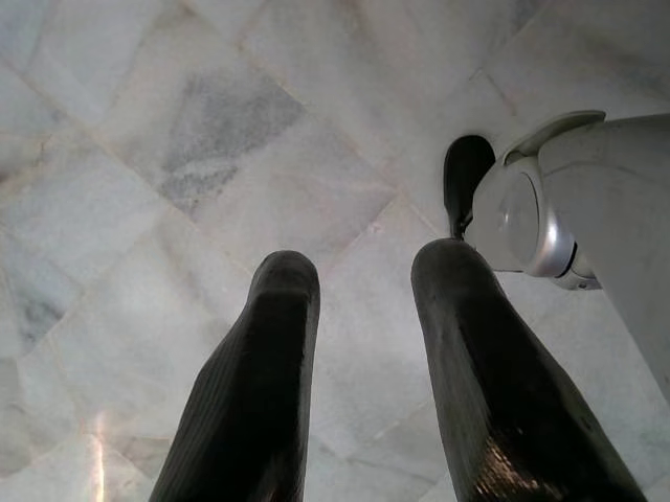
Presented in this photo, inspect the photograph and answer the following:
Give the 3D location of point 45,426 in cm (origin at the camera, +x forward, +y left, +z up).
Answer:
(78.0, 54.2, -32.6)

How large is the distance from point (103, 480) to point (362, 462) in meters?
0.494

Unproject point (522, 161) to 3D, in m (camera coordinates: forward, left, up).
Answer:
(0.259, -0.112, 0.054)

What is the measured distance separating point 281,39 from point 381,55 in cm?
14.1

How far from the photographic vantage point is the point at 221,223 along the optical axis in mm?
653

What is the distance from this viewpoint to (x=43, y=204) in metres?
0.688

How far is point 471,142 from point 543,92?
111 mm

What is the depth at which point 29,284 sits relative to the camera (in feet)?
2.369

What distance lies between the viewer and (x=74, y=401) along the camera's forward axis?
760 millimetres

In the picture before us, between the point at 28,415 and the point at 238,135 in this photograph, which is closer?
the point at 238,135

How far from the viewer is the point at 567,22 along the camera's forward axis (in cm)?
53.6

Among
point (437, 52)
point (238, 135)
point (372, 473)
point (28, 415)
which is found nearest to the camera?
point (437, 52)

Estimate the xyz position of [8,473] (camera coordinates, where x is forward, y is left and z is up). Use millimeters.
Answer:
(815, 634, -430)

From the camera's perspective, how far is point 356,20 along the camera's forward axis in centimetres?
56.8

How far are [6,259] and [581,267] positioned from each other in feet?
2.793

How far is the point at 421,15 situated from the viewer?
0.557 meters

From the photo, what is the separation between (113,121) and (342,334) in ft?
1.567

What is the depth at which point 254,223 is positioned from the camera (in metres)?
0.646

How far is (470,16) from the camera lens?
1.801 feet

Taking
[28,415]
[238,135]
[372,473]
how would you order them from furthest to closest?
[28,415]
[372,473]
[238,135]

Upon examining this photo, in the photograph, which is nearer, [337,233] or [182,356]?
[337,233]

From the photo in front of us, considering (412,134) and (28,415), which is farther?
(28,415)

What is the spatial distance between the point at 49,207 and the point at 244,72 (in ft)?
1.287
